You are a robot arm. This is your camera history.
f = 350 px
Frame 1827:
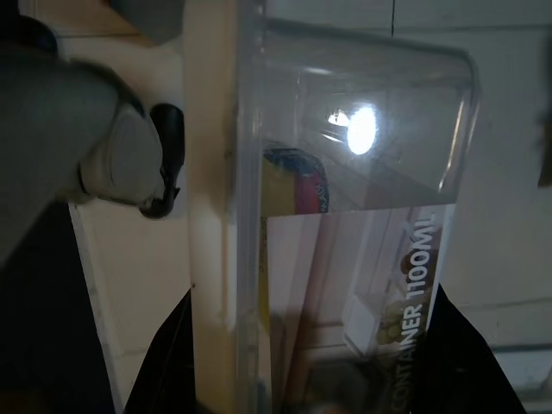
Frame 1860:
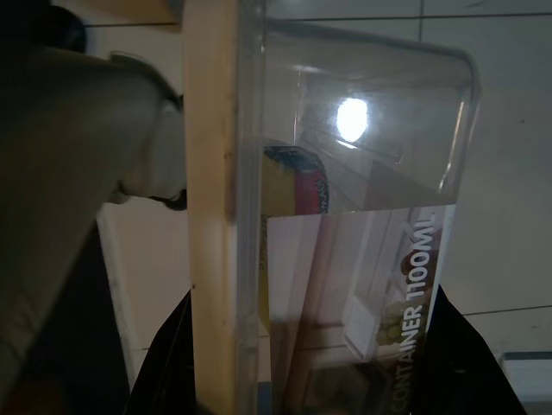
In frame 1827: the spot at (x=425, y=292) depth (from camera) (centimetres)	7.0
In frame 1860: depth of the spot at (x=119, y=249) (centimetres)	66.5
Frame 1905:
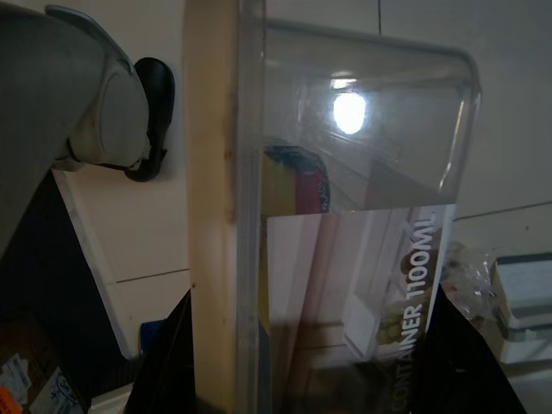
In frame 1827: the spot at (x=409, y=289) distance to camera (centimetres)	6.9
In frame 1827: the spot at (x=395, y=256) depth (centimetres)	6.8
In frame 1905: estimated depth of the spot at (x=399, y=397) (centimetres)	7.9
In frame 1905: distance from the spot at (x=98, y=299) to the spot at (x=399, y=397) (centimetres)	68.2
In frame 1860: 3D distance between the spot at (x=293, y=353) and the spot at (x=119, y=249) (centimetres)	66.6
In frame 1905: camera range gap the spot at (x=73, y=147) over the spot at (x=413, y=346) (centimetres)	16.9
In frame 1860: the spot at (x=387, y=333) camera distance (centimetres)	7.3
